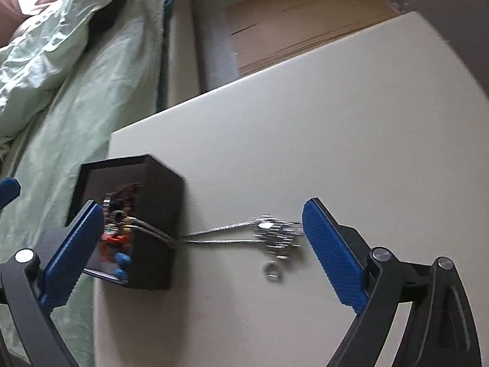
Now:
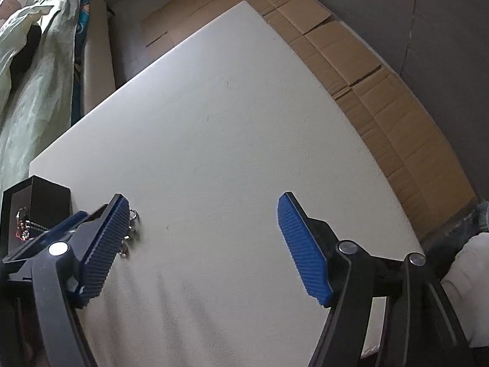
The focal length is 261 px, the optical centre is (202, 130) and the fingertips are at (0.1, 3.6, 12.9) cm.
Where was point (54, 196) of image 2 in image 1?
[170, 184]
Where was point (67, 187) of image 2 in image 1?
[181, 176]
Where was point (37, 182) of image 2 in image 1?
[152, 164]
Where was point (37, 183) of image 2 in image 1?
[151, 165]
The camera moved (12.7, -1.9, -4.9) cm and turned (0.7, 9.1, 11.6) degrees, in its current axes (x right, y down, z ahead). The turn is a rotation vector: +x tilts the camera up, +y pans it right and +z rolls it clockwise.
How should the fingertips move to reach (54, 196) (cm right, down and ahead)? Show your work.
Same point in image 1: (170, 184)
Lens distortion: too large to triangulate
Estimated depth ≈ 27.9 cm
Right of the camera ≈ -18.4 cm
Down from the camera ≈ 8.3 cm
From the fingertips = (right, down, depth) - fingertips = (-18.4, 8.3, 27.9) - (0.1, 3.6, 12.9) = (-18.5, 4.7, 15.0) cm
Between the fingers? no
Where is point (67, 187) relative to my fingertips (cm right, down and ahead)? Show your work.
Same point in image 1: (181, 176)
Lens distortion: too large to triangulate
Estimated depth ≈ 30.5 cm
Right of the camera ≈ -17.9 cm
Down from the camera ≈ 7.5 cm
From the fingertips = (right, down, depth) - fingertips = (-17.9, 7.5, 30.5) - (0.1, 3.6, 12.9) = (-18.0, 3.9, 17.6) cm
Between the fingers? no
